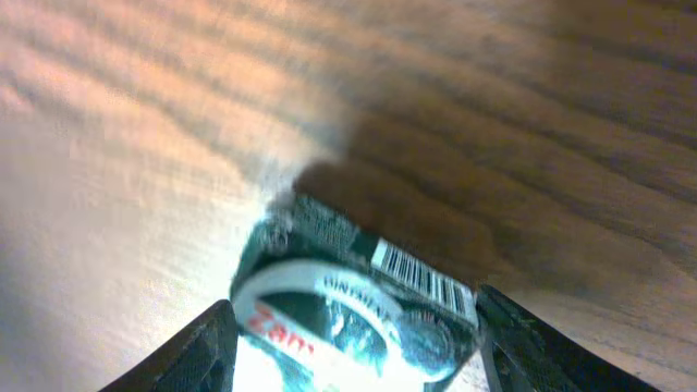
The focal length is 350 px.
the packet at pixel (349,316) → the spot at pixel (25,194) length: 137 mm
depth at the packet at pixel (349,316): 83 mm
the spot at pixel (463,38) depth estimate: 92 mm
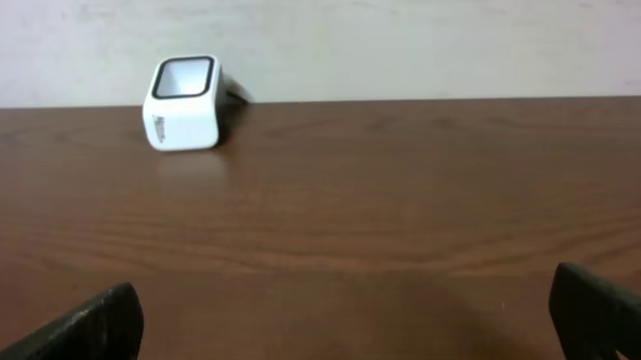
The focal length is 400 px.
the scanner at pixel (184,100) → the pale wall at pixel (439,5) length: 342 mm
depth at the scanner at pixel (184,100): 473 mm
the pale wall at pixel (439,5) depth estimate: 505 mm
